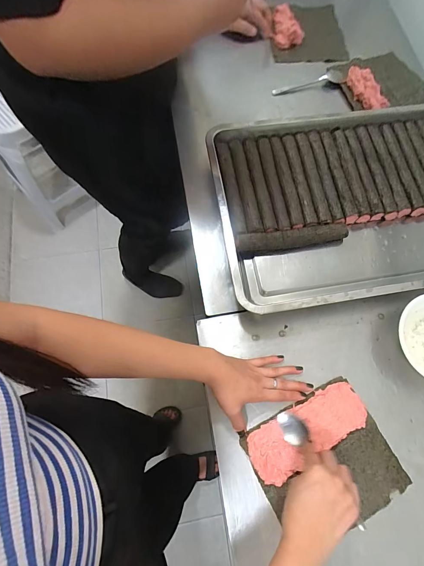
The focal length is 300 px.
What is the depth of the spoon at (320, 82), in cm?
65.6
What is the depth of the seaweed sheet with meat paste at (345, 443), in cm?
44.1
